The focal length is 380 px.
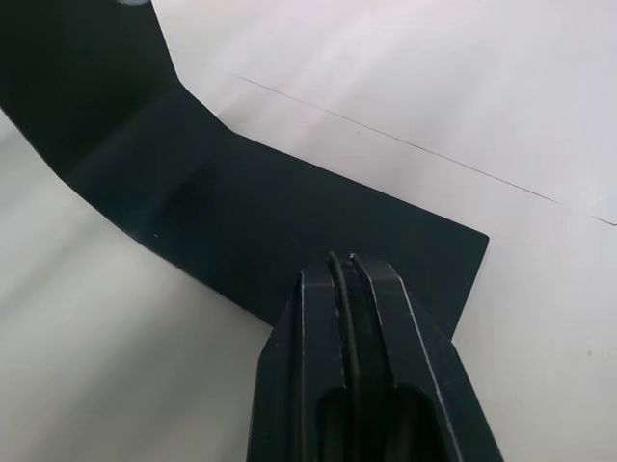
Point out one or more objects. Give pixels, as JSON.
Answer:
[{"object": "stand", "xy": [242, 221]}]

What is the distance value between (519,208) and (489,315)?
0.132 feet

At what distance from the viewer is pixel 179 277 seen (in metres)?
0.108

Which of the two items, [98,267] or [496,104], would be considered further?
[496,104]

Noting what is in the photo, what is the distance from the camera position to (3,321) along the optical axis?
0.344ft

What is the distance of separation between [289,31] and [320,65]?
33mm

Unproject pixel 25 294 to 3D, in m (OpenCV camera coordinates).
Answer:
(-0.083, 0.020, 0.109)

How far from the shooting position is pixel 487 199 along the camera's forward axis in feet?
0.403

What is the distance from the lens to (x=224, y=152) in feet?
0.436

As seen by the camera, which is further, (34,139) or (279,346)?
(34,139)

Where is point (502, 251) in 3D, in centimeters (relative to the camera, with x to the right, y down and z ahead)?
(5.7, 0.7, 11.2)

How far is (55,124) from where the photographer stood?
9.7 cm

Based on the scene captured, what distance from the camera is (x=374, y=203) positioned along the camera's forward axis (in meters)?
0.121

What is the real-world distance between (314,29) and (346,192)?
0.338 feet

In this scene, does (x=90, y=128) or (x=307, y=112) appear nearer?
(x=90, y=128)

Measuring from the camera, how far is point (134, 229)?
0.378 feet

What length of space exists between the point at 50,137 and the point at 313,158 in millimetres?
79

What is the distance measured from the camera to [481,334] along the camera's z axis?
3.85 inches
